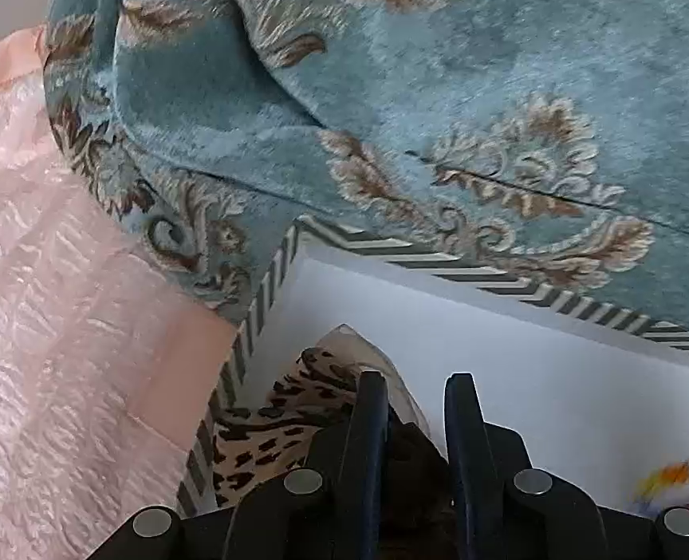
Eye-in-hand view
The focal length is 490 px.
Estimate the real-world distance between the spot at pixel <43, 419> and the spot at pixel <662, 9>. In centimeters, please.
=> approx. 35.7 centimeters
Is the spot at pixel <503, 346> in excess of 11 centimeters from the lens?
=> yes
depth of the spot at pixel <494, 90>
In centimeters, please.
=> approx. 23.8 centimeters
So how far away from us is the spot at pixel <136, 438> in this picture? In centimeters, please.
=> approx. 20.2 centimeters
